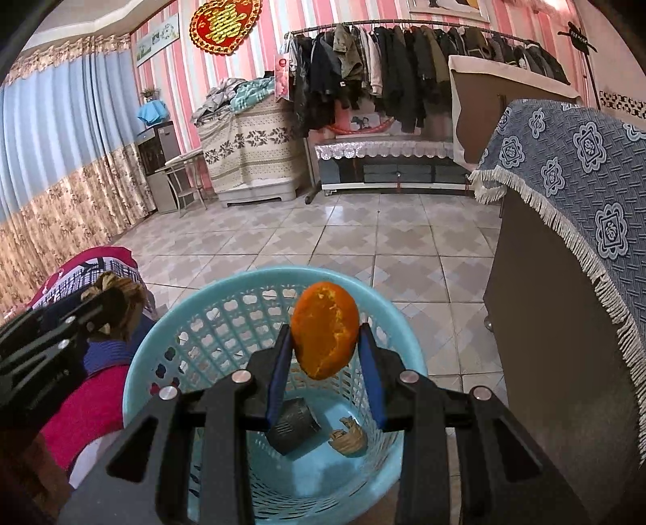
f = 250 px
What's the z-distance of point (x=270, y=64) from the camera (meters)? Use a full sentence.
Point (x=270, y=64) has a depth from the camera of 1.63m.
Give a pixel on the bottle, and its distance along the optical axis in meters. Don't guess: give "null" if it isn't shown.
null
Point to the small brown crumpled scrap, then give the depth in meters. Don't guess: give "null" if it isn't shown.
(x=349, y=440), 0.27m
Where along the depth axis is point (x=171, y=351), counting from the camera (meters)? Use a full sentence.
The z-distance from the camera to point (x=171, y=351) is 0.21m.
